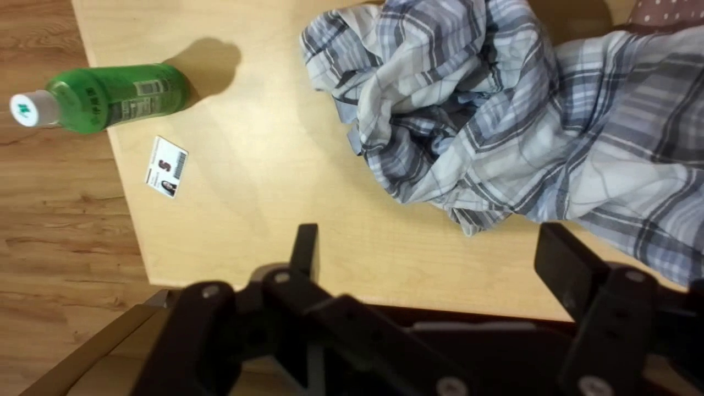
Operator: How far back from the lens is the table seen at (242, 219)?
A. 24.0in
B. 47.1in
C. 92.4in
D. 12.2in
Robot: A
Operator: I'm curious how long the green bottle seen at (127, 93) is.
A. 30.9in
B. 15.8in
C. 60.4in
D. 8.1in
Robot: D
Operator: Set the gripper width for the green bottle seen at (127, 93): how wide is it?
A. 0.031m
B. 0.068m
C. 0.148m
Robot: B
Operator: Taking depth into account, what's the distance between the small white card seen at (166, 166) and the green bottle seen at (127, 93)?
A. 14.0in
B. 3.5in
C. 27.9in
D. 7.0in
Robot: D
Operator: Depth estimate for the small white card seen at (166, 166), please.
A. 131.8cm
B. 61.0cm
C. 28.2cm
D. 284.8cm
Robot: B
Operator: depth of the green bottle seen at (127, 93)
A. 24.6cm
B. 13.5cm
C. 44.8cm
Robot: C
